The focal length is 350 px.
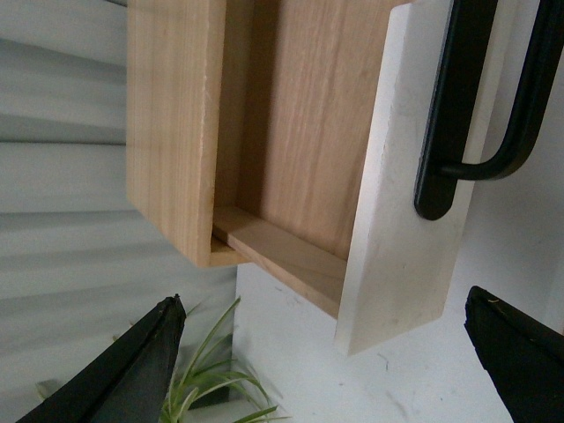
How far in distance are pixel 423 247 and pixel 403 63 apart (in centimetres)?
8.2

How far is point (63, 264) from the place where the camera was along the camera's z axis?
0.49 m

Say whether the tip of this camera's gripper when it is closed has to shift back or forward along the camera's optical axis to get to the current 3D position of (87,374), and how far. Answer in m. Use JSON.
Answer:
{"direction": "back", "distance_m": 0.032}

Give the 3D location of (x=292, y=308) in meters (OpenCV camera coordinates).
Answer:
(0.015, 0.137, 0.521)

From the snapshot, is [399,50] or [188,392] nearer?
[399,50]

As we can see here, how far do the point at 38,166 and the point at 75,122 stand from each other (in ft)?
0.24

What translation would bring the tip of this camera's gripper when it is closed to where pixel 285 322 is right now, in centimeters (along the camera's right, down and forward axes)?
(-0.4, 14.1, 43.5)

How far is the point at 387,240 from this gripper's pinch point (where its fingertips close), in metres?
0.06

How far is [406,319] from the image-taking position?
0.567 feet

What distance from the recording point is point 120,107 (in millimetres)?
473

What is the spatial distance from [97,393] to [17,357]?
0.55 meters

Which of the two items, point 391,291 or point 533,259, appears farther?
point 533,259

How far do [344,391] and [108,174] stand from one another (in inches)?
16.72

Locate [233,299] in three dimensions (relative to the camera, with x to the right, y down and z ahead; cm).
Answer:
(-9.1, 15.7, 66.8)

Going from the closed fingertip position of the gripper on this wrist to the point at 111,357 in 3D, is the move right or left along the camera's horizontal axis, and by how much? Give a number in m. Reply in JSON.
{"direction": "left", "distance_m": 0.045}

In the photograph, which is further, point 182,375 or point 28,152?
point 182,375

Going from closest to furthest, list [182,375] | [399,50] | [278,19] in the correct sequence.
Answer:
1. [399,50]
2. [278,19]
3. [182,375]

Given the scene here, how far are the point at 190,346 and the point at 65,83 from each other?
45.6 centimetres

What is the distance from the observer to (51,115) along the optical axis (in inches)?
16.97

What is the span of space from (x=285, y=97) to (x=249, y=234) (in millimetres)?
117

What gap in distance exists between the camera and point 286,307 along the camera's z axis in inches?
20.92

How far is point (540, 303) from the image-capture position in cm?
25.7

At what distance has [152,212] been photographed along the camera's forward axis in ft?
1.14

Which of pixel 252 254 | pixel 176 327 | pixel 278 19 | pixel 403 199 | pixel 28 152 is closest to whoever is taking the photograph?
pixel 176 327

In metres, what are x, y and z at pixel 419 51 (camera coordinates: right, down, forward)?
(0.051, -0.061, 0.129)

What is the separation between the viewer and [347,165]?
23.9cm

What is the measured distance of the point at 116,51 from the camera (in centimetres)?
45.4
